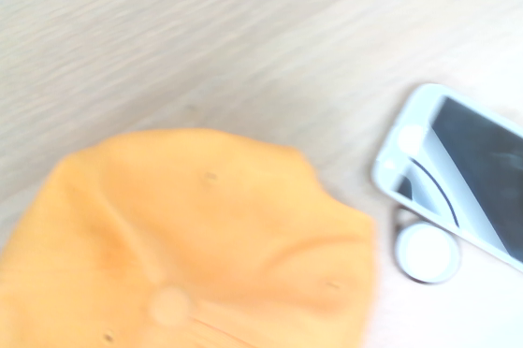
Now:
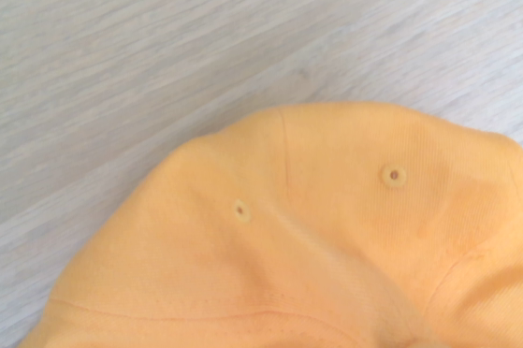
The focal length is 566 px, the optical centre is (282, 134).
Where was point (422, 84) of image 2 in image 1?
[276, 116]
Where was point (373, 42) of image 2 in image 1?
[240, 87]
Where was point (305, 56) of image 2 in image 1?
[192, 97]
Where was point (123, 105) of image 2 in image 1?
[65, 132]
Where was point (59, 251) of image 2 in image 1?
hidden
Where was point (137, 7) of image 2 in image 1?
[74, 65]
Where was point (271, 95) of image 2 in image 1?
[168, 125]
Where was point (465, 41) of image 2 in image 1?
[306, 85]
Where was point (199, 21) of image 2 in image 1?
[117, 73]
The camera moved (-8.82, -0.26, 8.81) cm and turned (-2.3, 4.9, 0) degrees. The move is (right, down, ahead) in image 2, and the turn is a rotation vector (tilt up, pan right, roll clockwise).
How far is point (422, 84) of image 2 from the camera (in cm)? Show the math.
In image 1: (276, 116)
Lens distortion: small
Corrected for the turn = (276, 116) rotated by (2.3, -4.9, 0) degrees = (227, 93)
Parallax in x = 227 - 422 = -195 px
Pixels from centre = 227 - 282 = -55 px
Depth = (focal length · move right - pixels from centre · move ahead) / parallax = (566 · (-8.82) - (-55) · 8.81) / (-195) = (-4992.12 - (-484.55)) / (-195) = -4507.57 / (-195) = 23.1 cm
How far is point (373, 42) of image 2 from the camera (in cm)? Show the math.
In image 1: (240, 87)
Lens distortion: small
Corrected for the turn = (240, 87) rotated by (2.3, -4.9, 0) degrees = (191, 63)
Parallax in x = 191 - 373 = -182 px
Pixels from centre = 191 - 282 = -91 px
Depth = (focal length · move right - pixels from centre · move ahead) / parallax = (566 · (-8.82) - (-91) · 8.81) / (-182) = (-4992.12 - (-801.71)) / (-182) = -4190.41 / (-182) = 23.0 cm
